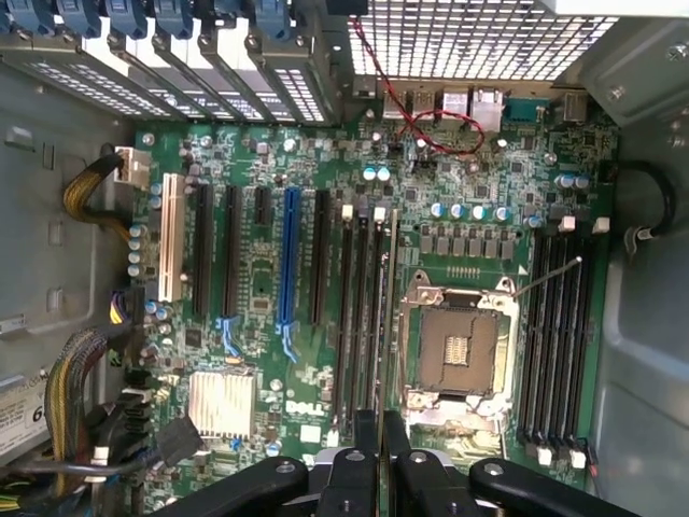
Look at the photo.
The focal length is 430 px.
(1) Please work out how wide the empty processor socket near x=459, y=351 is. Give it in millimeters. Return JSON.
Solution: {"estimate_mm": 50}
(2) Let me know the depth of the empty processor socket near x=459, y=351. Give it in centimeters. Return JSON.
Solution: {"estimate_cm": 28.3}
